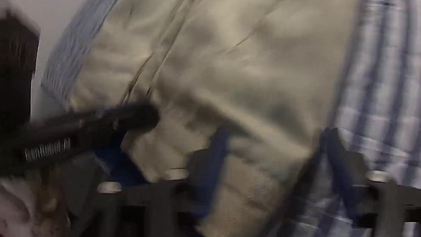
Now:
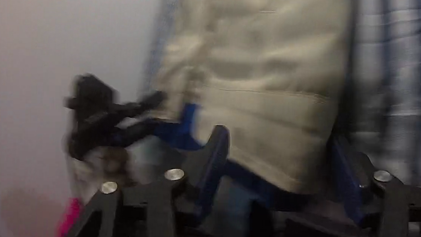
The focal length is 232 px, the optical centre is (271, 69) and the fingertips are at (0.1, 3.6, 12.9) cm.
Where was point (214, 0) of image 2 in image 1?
[182, 10]
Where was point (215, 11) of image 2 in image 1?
[179, 24]
